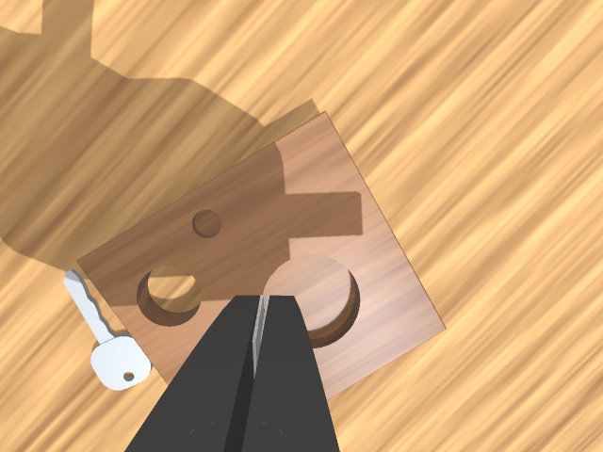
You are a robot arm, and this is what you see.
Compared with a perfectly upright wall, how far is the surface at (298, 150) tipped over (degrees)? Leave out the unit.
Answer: 90
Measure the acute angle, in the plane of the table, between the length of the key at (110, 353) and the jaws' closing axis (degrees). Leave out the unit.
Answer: 65
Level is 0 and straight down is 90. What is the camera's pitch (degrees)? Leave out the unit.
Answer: 80
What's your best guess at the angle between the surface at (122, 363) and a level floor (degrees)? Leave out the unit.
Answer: 0
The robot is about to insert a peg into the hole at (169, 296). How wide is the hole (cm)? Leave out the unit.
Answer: 2
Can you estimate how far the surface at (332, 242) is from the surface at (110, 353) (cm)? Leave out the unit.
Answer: 9
